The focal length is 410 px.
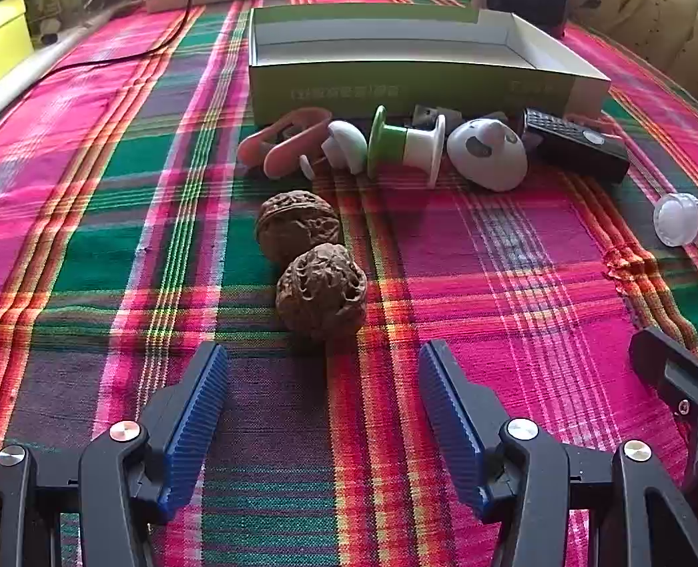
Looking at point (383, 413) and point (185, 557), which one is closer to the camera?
point (185, 557)

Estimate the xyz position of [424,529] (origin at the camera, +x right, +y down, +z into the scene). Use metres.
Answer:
(0.021, 0.067, 0.096)

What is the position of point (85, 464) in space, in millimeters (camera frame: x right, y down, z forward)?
(-49, 36, 61)

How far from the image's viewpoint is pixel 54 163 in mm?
192

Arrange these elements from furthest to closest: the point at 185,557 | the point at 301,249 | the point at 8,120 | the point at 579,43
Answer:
1. the point at 579,43
2. the point at 8,120
3. the point at 301,249
4. the point at 185,557

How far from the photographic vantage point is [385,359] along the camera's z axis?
130mm

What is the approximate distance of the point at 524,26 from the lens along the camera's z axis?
0.951ft

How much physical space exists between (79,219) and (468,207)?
18.2cm

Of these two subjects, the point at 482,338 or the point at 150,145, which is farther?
the point at 150,145

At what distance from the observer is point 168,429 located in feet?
0.250

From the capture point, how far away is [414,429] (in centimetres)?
11.5

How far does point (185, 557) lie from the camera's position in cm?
8.7

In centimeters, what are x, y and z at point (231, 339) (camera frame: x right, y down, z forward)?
(-3.8, 1.9, 13.2)

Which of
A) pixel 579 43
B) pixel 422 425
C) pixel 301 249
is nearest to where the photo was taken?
pixel 422 425

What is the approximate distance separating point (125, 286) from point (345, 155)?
107 mm

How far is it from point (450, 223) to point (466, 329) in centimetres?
5.2

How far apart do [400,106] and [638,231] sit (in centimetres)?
14.8

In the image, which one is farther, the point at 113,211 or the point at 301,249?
the point at 113,211

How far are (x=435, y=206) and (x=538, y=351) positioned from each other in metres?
0.078

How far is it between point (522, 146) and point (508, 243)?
5.9cm

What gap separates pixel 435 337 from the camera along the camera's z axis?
135 mm

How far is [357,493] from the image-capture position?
10.3cm

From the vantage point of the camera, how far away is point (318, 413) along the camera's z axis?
11.8 cm
